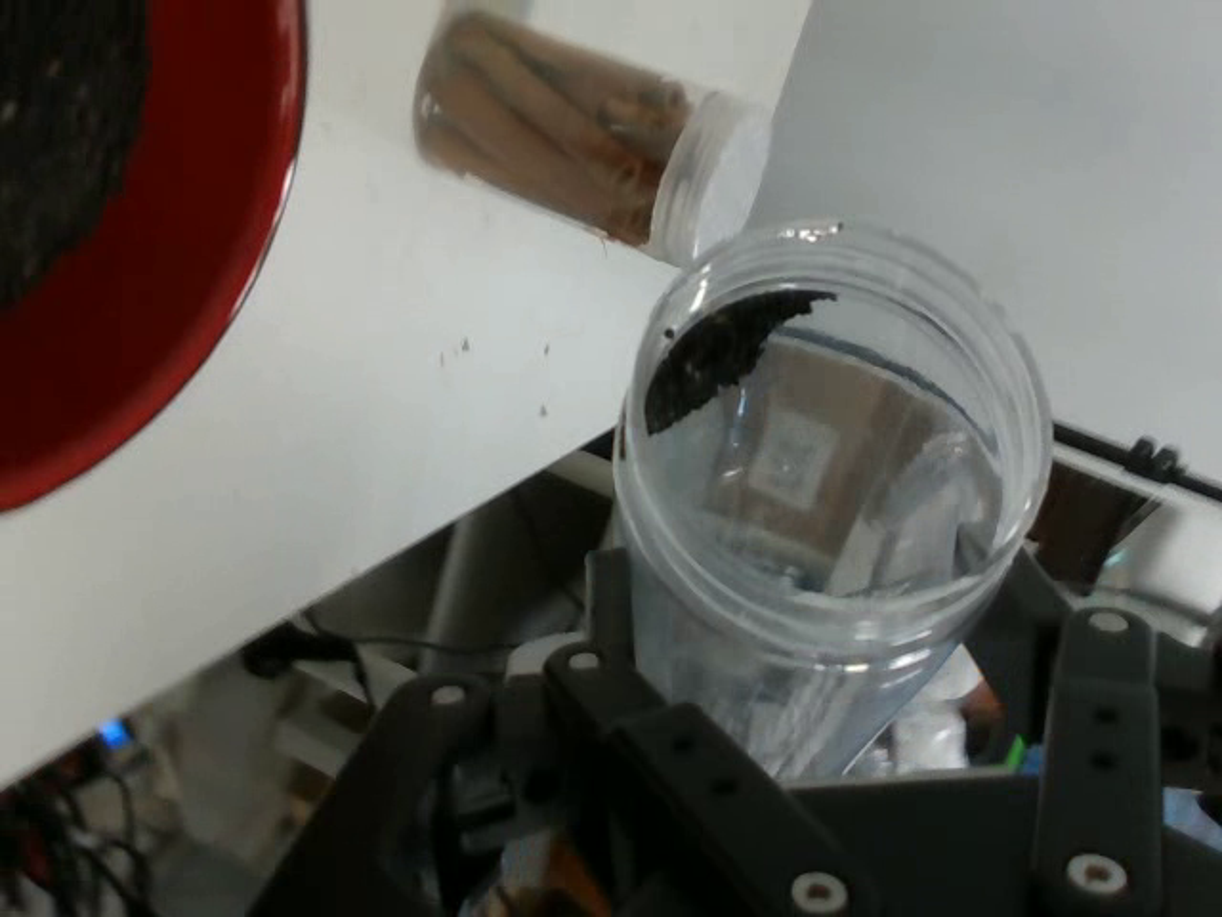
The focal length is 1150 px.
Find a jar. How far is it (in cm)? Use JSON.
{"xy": [646, 157], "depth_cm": 40.0}
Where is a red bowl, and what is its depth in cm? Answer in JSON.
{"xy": [134, 306], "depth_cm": 27.6}
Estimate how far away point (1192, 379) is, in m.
1.077
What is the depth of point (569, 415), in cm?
71.5
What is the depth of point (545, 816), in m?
0.143
